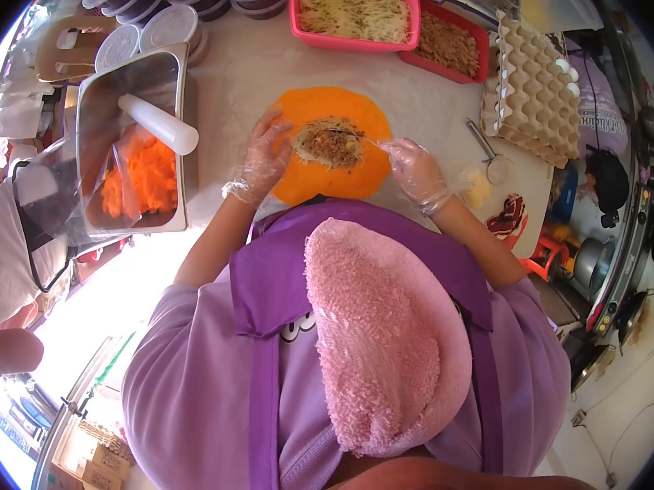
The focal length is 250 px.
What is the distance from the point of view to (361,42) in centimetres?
29.9

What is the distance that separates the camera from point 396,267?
0.491ft

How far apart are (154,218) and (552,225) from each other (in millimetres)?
1916

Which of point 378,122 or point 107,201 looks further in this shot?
point 378,122

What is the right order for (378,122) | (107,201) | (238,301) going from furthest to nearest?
(378,122) > (107,201) > (238,301)

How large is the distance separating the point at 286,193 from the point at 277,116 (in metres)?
0.163

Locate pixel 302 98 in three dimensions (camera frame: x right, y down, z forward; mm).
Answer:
(-45, -280, 417)

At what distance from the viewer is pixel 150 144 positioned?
0.314m

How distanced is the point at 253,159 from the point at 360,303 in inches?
12.32

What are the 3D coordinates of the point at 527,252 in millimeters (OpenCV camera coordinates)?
(609, 17, 584)

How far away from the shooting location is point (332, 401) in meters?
0.092

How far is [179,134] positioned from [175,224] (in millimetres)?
158

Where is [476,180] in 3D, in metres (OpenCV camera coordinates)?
(0.324, -0.141, 0.462)

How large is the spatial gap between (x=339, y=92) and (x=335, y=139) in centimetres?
11.4

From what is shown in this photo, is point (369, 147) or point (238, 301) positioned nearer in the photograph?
point (238, 301)

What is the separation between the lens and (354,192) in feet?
1.649

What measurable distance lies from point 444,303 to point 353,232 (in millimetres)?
75

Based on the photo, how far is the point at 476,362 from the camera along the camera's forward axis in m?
0.142

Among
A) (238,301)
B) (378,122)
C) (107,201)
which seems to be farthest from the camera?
(378,122)

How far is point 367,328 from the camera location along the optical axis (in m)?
0.109

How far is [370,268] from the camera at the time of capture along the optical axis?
14.6 centimetres

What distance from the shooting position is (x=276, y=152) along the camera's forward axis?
0.373 m
